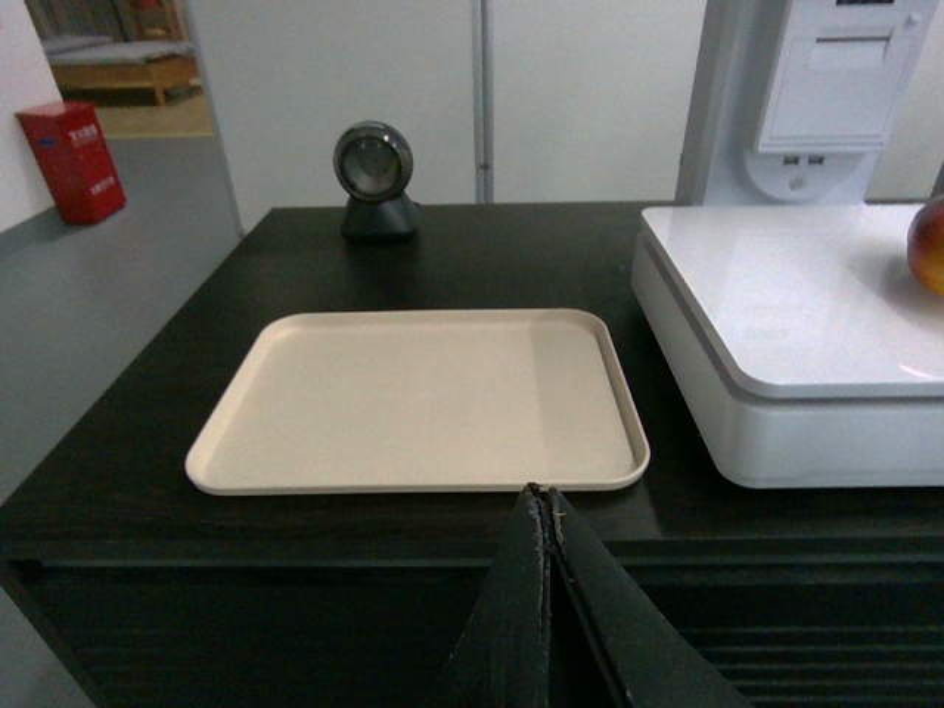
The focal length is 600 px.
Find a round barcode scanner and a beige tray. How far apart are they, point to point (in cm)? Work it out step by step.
Round barcode scanner: at (372, 151), depth ≈ 68.1 cm
Beige tray: at (450, 398), depth ≈ 45.9 cm
Difference across the image ≈ 29.2 cm
Depth difference = 68.1 − 45.9 = 22.2 cm
Straight-line distance = √(difference across the image² + depth difference²) = √(29.2² + 22.2²) = 36.7 cm
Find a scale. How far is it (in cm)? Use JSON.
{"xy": [817, 412], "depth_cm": 32.7}
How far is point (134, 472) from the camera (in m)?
0.402
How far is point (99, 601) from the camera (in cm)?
38.5
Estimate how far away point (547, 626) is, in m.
0.082
